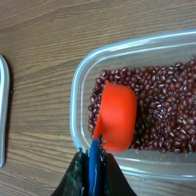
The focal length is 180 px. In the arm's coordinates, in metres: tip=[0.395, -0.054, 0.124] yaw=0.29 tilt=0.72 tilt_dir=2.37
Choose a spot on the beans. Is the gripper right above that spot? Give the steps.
Beans: at (183, 103)
Going straight down, the gripper lands at: (138, 146)
Gap right in the picture ≈ 0.046 m
Gap up in the picture ≈ 0.044 m
Picture right, in the arm's axes = (cos(yaw), sin(yaw)) = (cos(0.29), sin(0.29)) = (0.958, 0.286)
Picture up, in the arm's axes = (-sin(yaw), cos(yaw)) = (-0.286, 0.958)
Move = gap right · picture right + gap up · picture up = 0.046 · (0.958, 0.286) + 0.044 · (-0.286, 0.958) = (0.031, 0.055) m
Target = tip + move = (0.395, -0.054) + (0.031, 0.055) = (0.426, 0.001) m
Length of the move = √(0.031² + 0.055²) = 0.063 m
Lined up (within 0.02 m)? 0.063 ≥ 0.02, so no
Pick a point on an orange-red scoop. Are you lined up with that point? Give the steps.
Orange-red scoop: at (116, 116)
Going straight down, the gripper lands at: (138, 146)
Gap right in the picture ≈ -0.006 m
Gap up in the picture ≈ 0.028 m
Picture right, in the arm's axes = (cos(yaw), sin(yaw)) = (cos(0.29), sin(0.29)) = (0.958, 0.286)
Picture up, in the arm's axes = (-sin(yaw), cos(yaw)) = (-0.286, 0.958)
Move = gap right · picture right + gap up · picture up = -0.006 · (0.958, 0.286) + 0.028 · (-0.286, 0.958) = (-0.014, 0.025) m
Target = tip + move = (0.395, -0.054) + (-0.014, 0.025) = (0.381, -0.029) m
Length of the move = √((-0.014)² + 0.025²) = 0.029 m
Lined up (within 0.02 m)? 0.029 ≥ 0.02, so no
